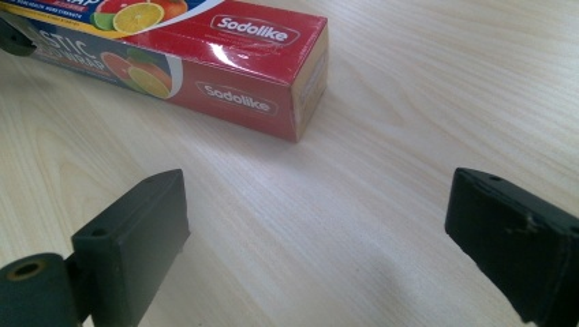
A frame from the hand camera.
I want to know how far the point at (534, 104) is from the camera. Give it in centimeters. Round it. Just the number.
18
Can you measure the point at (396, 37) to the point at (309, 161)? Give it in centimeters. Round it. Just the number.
12
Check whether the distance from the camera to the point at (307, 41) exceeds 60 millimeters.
Yes
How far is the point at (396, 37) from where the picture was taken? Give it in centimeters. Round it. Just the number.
22
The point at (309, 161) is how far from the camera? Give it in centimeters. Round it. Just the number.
18
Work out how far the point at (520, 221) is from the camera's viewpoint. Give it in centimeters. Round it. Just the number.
7
